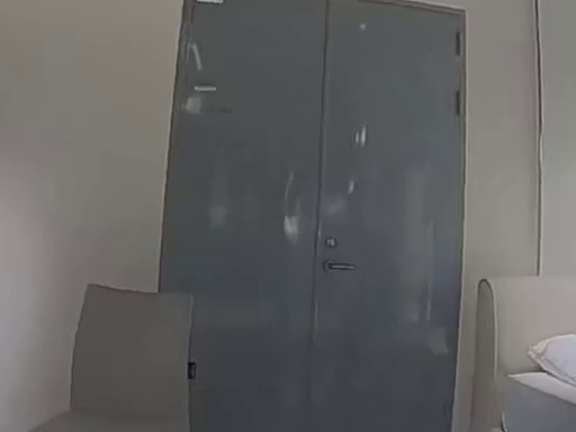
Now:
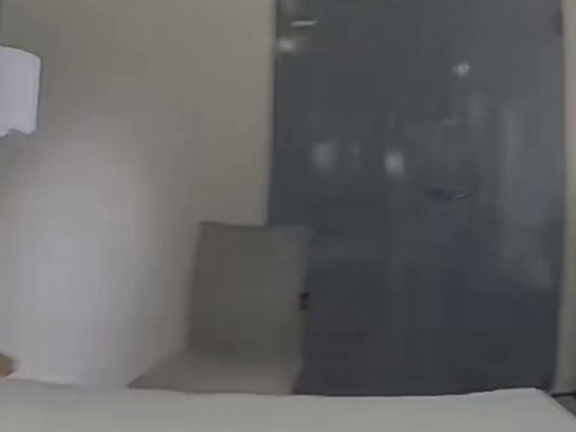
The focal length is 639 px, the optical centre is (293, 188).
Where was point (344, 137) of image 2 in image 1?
[243, 203]
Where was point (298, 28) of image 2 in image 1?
[200, 92]
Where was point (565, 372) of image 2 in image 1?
out of view
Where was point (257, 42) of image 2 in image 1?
[159, 103]
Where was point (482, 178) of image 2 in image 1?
[375, 250]
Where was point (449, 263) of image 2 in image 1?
[340, 333]
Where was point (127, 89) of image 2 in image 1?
[26, 144]
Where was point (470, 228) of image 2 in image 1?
[363, 299]
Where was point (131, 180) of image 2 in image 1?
[24, 237]
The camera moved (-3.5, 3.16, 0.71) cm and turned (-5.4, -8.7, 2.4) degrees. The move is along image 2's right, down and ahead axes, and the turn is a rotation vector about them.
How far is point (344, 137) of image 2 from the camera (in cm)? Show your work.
Same point in image 1: (243, 203)
Lens distortion: small
Without the rotation = (243, 203) rotated by (5.4, 8.7, -2.4) degrees = (340, 143)
Disparity in y = 143 - 137 = 6 px, too small to triangulate
Estimated depth ≈ 291.5 cm
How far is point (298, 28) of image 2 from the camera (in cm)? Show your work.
Same point in image 1: (200, 92)
Lens distortion: small
Without the rotation = (200, 92) rotated by (5.4, 8.7, -2.4) degrees = (292, 33)
Disparity in x = 292 - 298 = -6 px, too small to triangulate
Estimated depth ≈ 292.4 cm
